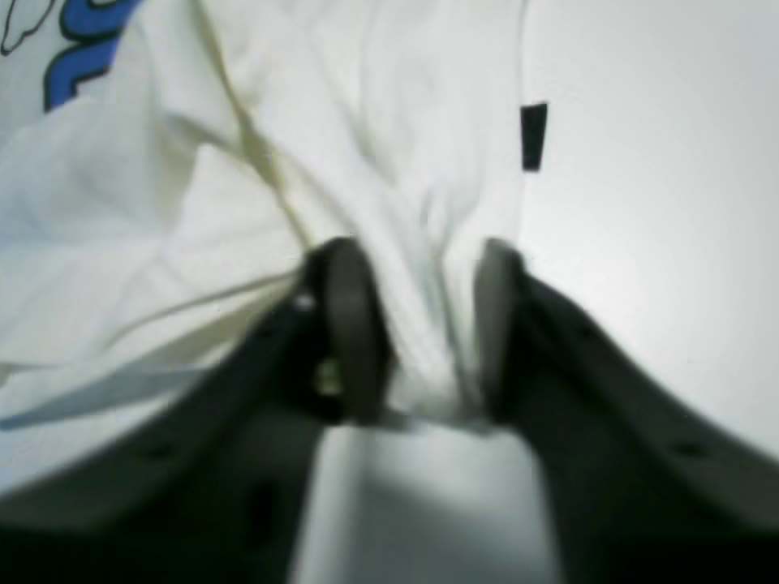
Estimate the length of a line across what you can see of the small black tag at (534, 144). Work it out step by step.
Physical span ≈ 1.8 cm
Edge pixels: (534, 105), (534, 171)
Span in the image = 171 − 105 = 66 px
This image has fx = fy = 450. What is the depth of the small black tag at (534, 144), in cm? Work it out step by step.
Distance = focal length × physical span / span in the image = 450 × 1.8 / 66 = 12.3 cm
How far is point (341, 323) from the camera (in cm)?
9.0
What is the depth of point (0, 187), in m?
0.132
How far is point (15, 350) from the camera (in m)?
0.136
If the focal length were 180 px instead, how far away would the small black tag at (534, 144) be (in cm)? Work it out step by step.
Distance = focal length × physical span / span in the image = 180 × 1.8 / 66 = 4.9 cm
